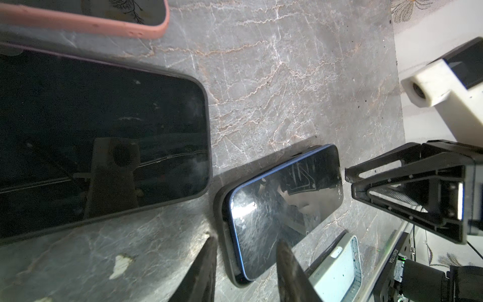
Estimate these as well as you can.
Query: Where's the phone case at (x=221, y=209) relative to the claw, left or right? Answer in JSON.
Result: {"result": "left"}
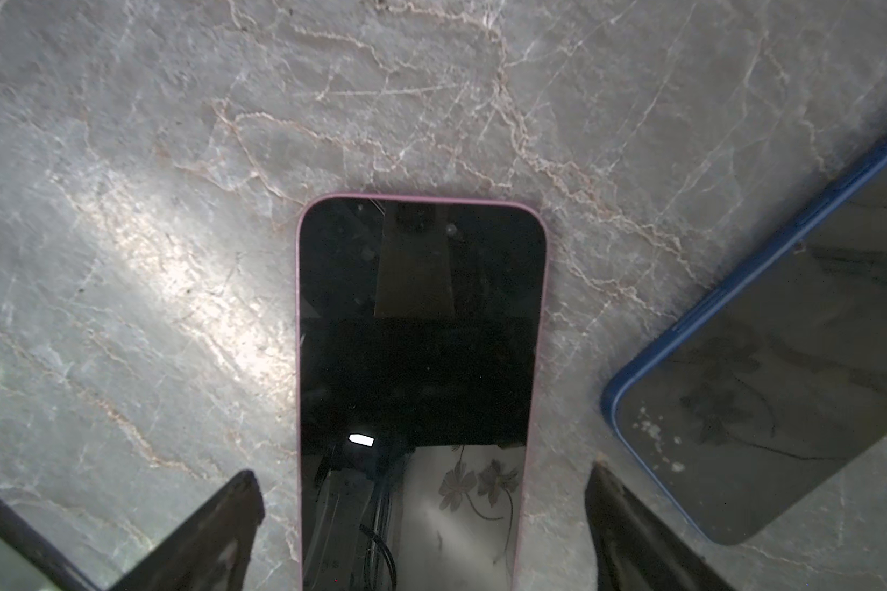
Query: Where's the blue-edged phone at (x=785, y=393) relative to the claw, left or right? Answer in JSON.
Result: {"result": "right"}
